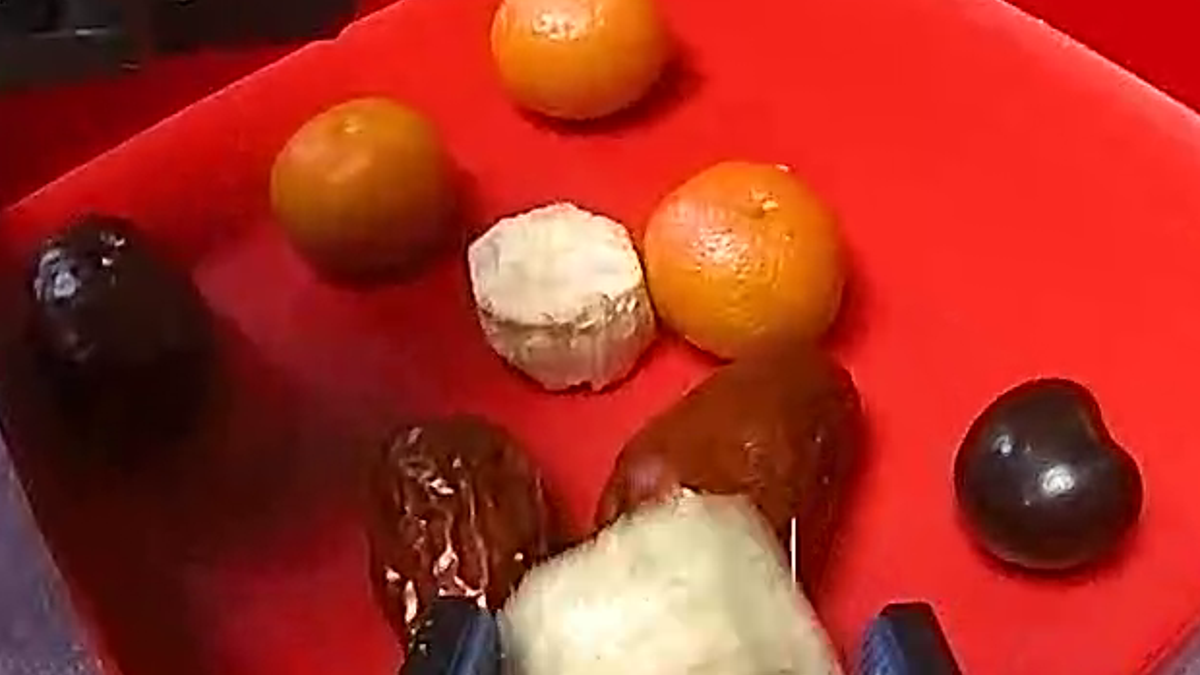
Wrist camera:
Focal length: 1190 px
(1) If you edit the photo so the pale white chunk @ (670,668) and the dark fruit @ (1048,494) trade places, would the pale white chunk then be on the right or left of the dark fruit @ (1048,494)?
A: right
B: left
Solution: A
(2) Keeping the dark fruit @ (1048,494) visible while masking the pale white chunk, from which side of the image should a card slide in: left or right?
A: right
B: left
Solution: B
